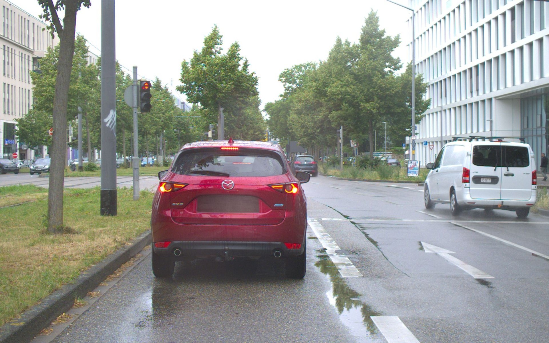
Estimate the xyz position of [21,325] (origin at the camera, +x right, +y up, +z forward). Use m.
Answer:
(-1.96, -1.22, 7.64)

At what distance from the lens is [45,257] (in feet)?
41.4

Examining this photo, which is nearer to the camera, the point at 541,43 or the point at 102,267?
the point at 102,267

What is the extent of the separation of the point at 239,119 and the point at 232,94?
9.80m

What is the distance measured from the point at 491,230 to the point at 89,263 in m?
13.2

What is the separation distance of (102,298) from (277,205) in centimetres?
223

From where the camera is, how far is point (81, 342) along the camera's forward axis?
7.82 meters

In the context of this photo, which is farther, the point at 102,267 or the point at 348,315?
the point at 102,267

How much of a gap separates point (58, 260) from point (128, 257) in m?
0.93

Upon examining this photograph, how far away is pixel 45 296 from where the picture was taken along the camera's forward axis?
29.6ft

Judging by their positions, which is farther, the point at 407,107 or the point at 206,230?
the point at 407,107

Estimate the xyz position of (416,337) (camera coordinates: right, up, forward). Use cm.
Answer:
(120, -141, 816)

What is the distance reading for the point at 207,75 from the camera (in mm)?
69402

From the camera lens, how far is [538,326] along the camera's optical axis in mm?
8834

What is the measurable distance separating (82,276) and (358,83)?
5901 cm

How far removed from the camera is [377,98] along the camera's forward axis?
226 ft

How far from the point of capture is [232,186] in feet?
35.9

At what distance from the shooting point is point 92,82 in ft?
232

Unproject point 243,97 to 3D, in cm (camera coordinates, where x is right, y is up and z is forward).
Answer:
(-211, 503, 7038)

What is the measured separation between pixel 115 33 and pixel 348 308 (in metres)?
11.8

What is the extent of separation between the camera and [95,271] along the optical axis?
1117 cm

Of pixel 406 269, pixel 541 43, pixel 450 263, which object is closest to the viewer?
pixel 406 269

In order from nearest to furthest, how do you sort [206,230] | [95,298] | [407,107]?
[95,298] < [206,230] < [407,107]
